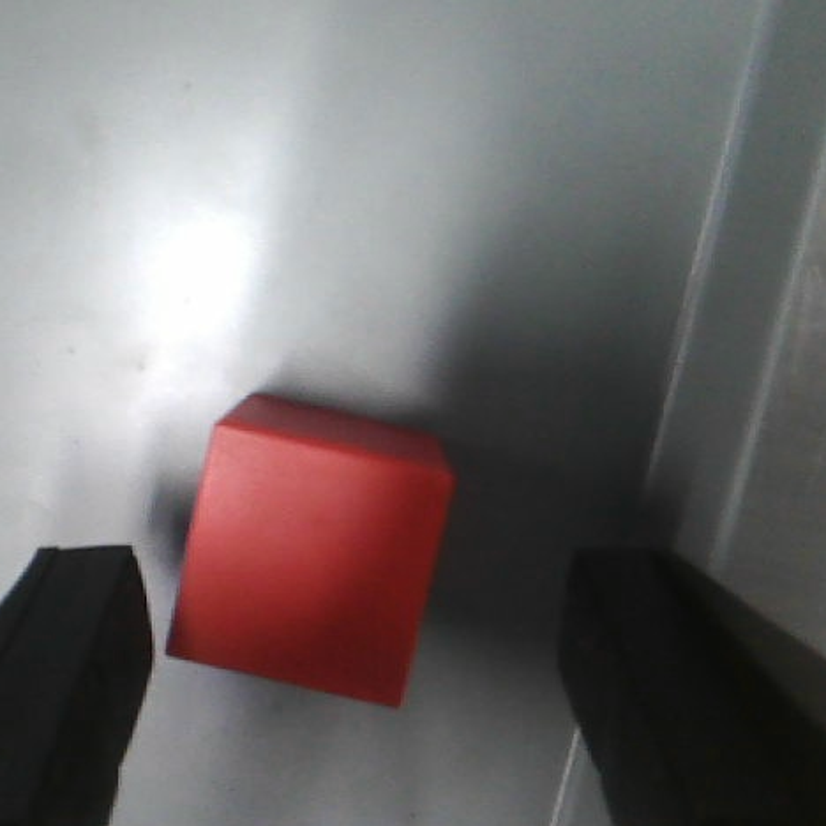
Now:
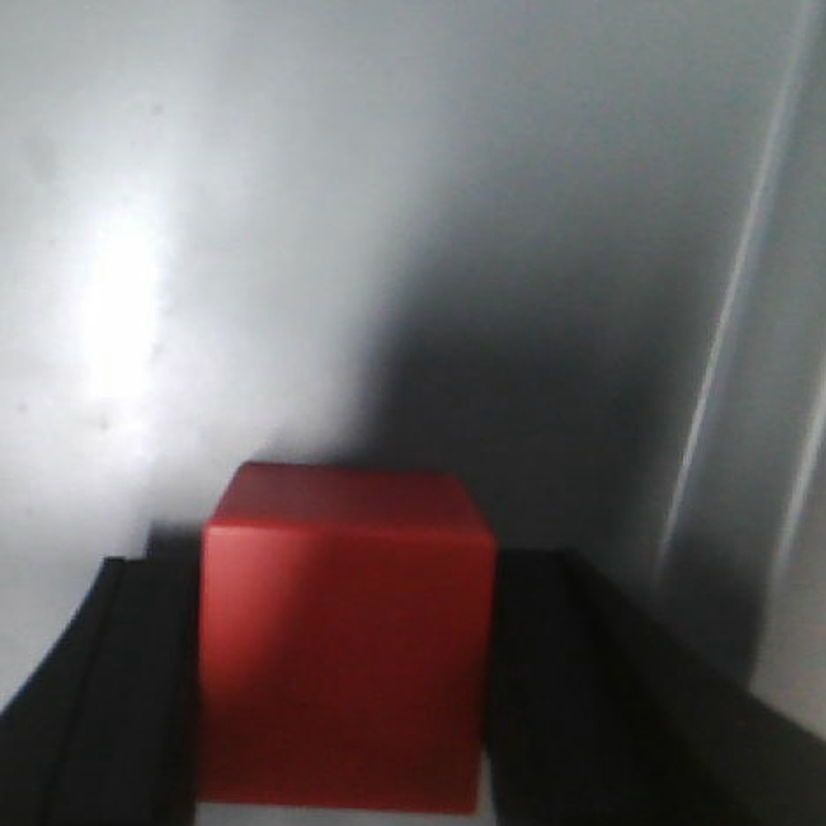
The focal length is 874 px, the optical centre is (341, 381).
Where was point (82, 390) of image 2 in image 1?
[122, 335]
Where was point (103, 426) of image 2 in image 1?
[140, 367]
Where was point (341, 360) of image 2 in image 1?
[347, 310]
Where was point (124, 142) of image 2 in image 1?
[159, 117]
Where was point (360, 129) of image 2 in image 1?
[366, 105]
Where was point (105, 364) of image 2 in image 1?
[141, 312]
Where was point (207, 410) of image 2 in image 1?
[230, 353]
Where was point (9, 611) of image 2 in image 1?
[59, 526]
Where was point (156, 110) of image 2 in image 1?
[187, 88]
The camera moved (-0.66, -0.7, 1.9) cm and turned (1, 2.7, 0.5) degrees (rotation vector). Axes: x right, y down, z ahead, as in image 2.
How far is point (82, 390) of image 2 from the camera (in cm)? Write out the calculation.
In image 1: (122, 335)
Lens distortion: small
With the camera's turn undone = (122, 335) rotated by (-1, -2.7, -0.5) degrees = (78, 352)
Disparity in y = 352 − 390 = -38 px
Pixels from centre = 352 − 381 = -29 px
Depth = (focal length × move down − pixels from centre × move ahead) / disparity = (874 × (-0.7) − (-29) × 1.9) / (-38) = (-611.8 − (-55.1)) / (-38) = -556.7 / (-38) = 14.7 cm
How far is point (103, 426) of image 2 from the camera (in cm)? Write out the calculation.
In image 1: (140, 367)
Lens distortion: small
With the camera's turn undone = (140, 367) rotated by (-1, -2.7, -0.5) degrees = (96, 384)
Disparity in y = 384 − 426 = -42 px
Pixels from centre = 384 − 381 = 3 px
Depth = (focal length × move down − pixels from centre × move ahead) / disparity = (874 × (-0.7) − 3 × 1.9) / (-42) = (-611.8 − 5.7) / (-42) = -617.5 / (-42) = 14.7 cm
